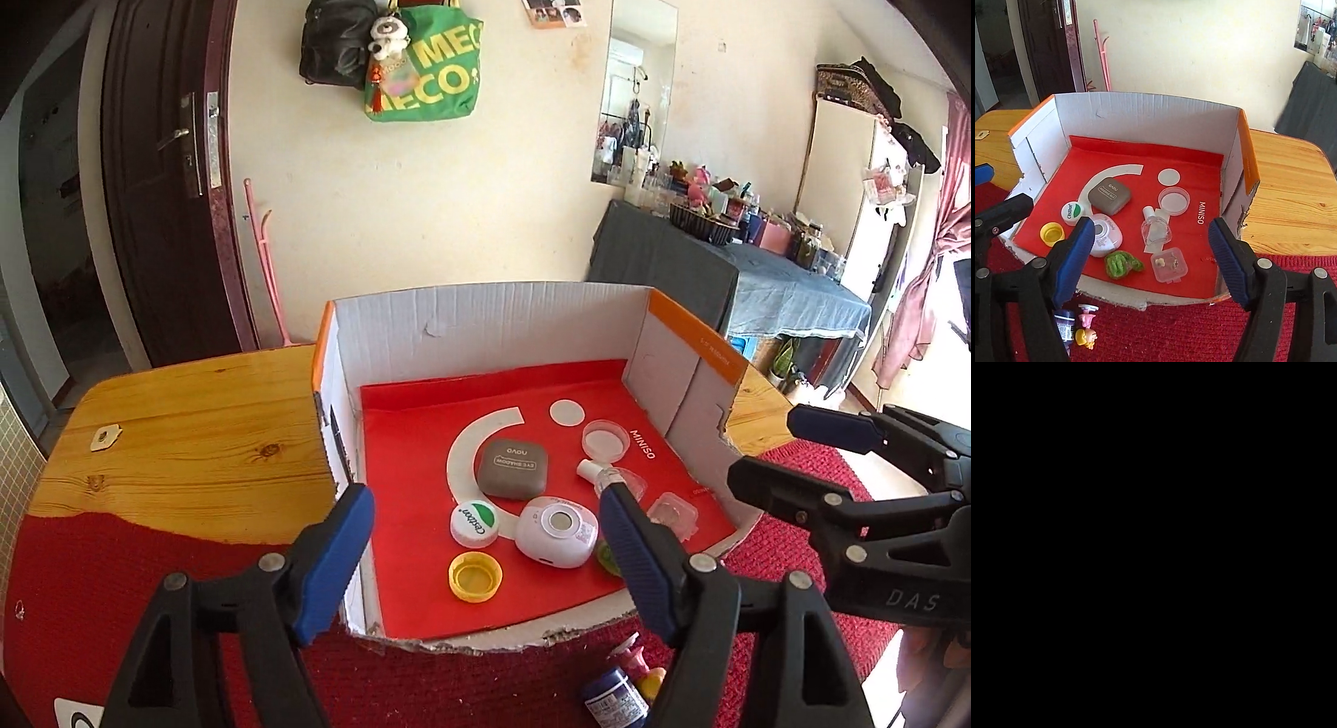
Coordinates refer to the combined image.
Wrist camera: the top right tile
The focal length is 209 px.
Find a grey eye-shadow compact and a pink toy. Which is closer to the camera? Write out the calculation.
Grey eye-shadow compact: at (1109, 196), depth ≈ 26.0 cm
Pink toy: at (1086, 315), depth ≈ 16.0 cm
Compare the depths: 16.0 < 26.0
Answer: pink toy
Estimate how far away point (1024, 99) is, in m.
2.16
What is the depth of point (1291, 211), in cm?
25.9
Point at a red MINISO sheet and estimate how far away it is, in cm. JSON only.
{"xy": [1185, 154], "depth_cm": 31.1}
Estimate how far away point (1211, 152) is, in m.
0.30
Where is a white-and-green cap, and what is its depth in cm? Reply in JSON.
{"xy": [1070, 212], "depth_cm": 24.7}
